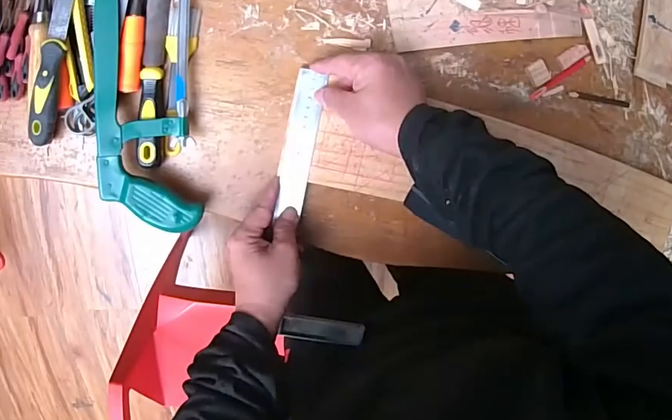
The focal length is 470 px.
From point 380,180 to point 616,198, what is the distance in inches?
12.47

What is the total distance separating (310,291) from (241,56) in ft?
1.156

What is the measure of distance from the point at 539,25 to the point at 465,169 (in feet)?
0.817

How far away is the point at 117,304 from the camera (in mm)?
1311

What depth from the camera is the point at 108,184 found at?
445mm

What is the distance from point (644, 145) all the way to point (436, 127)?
14.33 inches

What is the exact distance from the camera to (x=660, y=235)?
557 millimetres

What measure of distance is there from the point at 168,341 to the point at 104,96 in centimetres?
58.0

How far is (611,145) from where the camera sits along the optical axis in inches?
20.55

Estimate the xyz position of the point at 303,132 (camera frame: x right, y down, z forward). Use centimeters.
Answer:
(-3.3, -7.9, 47.7)

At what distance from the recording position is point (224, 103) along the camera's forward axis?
475 millimetres

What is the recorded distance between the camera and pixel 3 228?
1.198m

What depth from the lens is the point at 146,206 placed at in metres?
0.459

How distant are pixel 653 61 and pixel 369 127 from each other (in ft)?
1.299

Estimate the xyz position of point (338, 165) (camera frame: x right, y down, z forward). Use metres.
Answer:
(0.003, -0.047, 0.492)

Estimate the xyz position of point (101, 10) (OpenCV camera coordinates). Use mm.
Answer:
(-233, -204, 401)

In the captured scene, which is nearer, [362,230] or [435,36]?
[435,36]

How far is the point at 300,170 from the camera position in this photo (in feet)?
1.608

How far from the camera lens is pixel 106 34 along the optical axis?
0.408m
